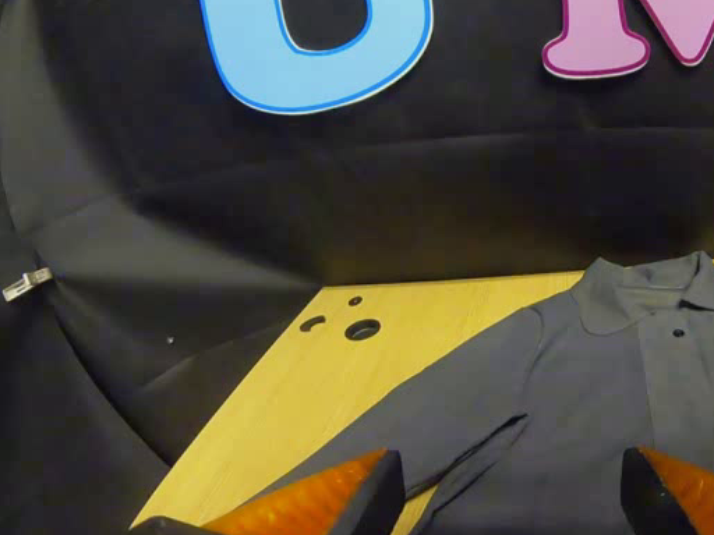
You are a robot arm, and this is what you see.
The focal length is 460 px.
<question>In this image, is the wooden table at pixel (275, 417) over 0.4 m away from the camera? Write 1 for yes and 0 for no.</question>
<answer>1</answer>
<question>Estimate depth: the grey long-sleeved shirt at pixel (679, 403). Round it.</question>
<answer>Around 29 cm</answer>
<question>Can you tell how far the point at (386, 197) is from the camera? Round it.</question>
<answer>Around 59 cm</answer>
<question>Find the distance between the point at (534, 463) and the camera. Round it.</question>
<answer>Around 31 cm</answer>
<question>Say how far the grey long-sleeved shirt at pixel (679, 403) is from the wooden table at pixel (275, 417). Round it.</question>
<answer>Around 43 cm</answer>
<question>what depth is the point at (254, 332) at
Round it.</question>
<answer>Around 80 cm</answer>
